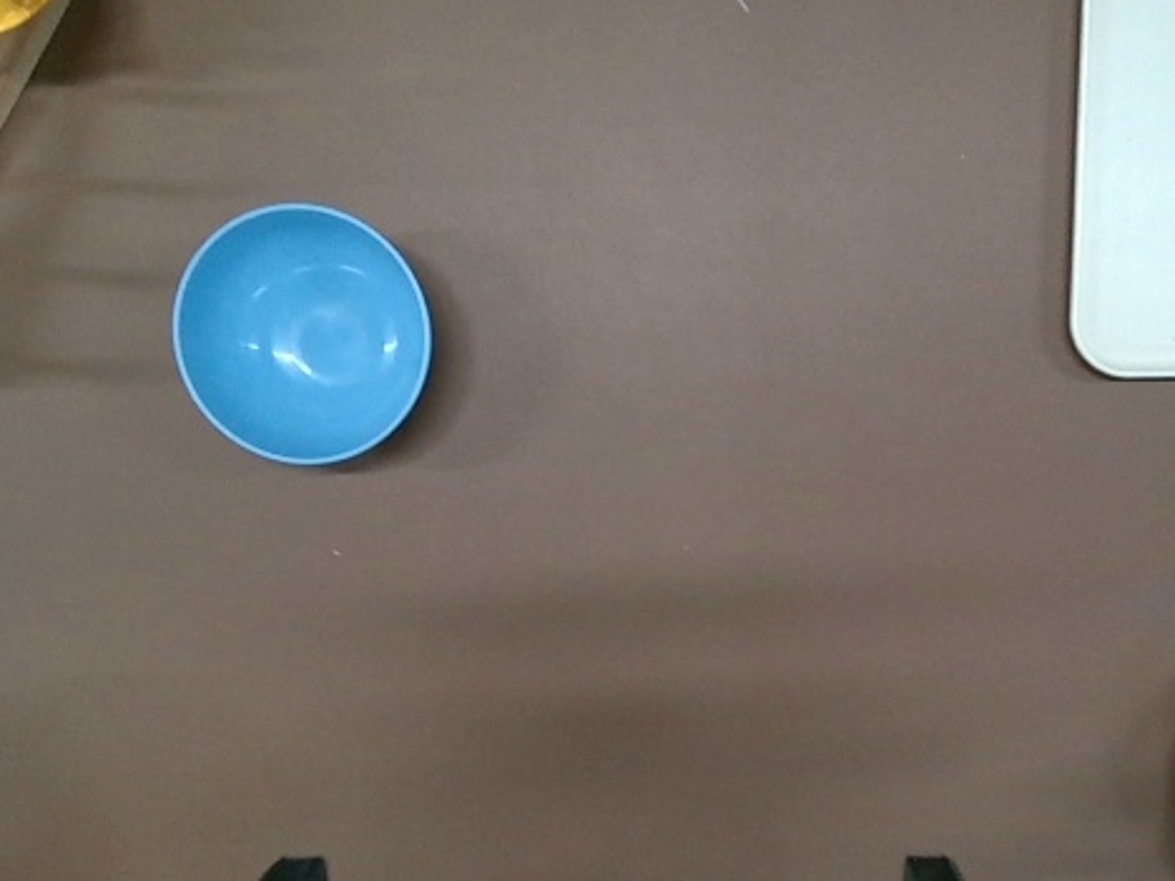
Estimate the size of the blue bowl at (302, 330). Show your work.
True size ≈ 13.4 cm
Edge pixels: (302, 204), (302, 463)
Apparent size = 463 − 204 = 259 px
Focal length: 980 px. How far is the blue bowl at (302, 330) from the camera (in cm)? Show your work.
Distance from the camera = focal length × true size ÷ apparent size = 980 × 13.4 ÷ 259 = 50.7 cm
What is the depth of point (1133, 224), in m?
0.55
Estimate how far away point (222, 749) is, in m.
0.59
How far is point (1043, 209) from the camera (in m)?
0.55
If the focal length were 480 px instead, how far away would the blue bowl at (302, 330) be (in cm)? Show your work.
Distance from the camera = focal length × true size ÷ apparent size = 480 × 13.4 ÷ 259 = 24.8 cm
